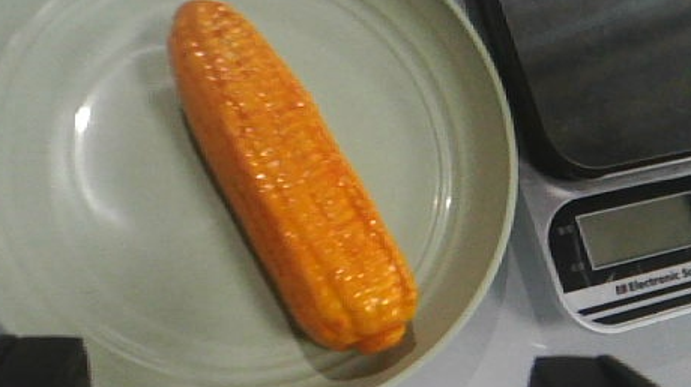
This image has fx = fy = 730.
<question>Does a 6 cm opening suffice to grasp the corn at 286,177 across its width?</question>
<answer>Yep.</answer>
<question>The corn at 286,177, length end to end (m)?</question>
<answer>Maybe 0.136 m.</answer>
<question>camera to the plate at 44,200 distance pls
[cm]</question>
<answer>Approximately 25.3 cm.</answer>
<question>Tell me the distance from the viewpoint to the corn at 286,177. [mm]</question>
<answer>It's 236 mm away.</answer>
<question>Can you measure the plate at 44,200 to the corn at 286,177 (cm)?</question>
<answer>8.6 cm or so.</answer>
